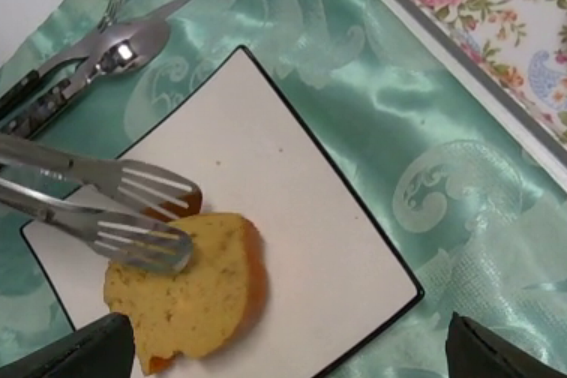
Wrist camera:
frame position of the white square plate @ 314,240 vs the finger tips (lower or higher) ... higher
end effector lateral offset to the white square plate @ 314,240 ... 5 mm to the right
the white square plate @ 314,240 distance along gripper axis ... 163 mm
